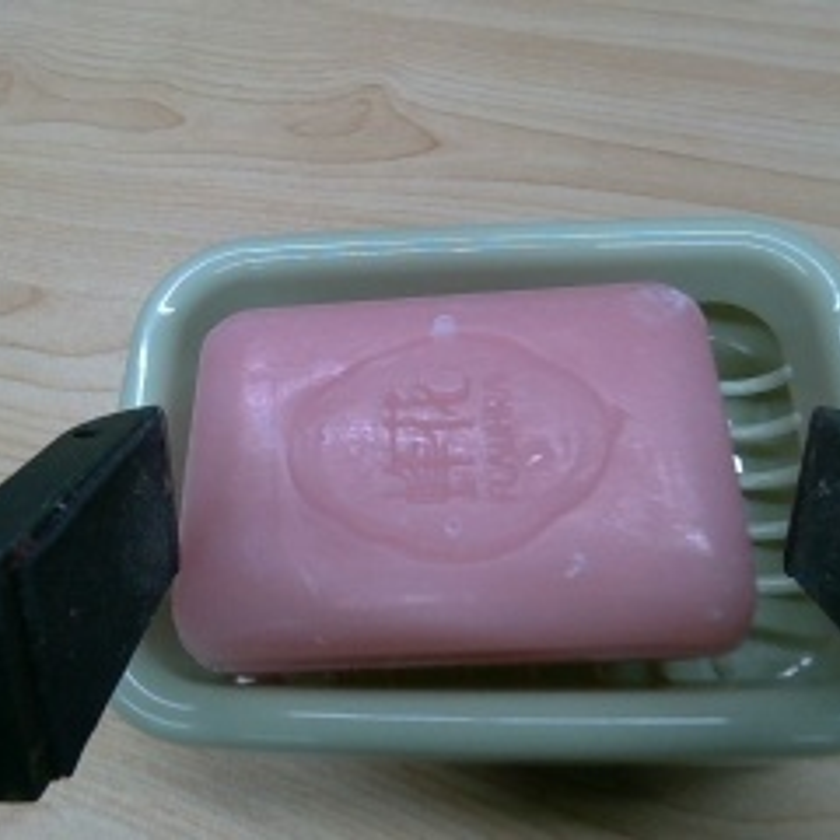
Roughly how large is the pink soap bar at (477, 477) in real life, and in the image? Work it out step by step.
True size ≈ 7.6 cm
Endpoints: (185, 490), (734, 467)
Size in the image = √((734 − 185)² + (490 − 467)²) = 549 px
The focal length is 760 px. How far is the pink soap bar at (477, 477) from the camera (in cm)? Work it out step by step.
Distance = focal length × true size / size in the image = 760 × 7.6 / 549 = 10.5 cm
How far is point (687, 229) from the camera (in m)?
0.131
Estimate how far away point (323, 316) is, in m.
0.117
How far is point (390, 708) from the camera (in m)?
0.104
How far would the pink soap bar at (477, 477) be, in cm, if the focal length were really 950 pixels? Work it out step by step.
Distance = focal length × true size / size in the image = 950 × 7.6 / 549 = 13.2 cm
